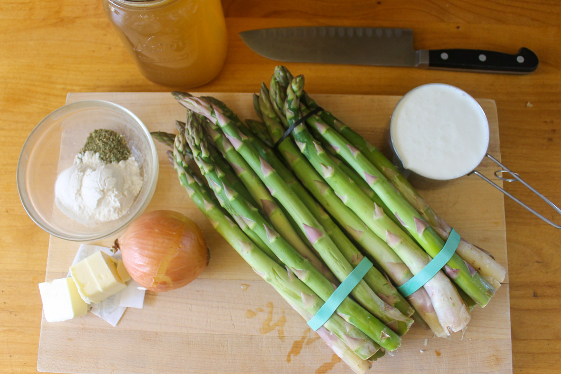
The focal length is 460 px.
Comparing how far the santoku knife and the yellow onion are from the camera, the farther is the santoku knife.
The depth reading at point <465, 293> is 38 cm.
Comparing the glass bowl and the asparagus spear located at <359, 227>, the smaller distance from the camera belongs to the asparagus spear.
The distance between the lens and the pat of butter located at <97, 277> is 41 cm.
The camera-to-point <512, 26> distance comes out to 49 cm.
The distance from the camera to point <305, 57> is 47 cm.
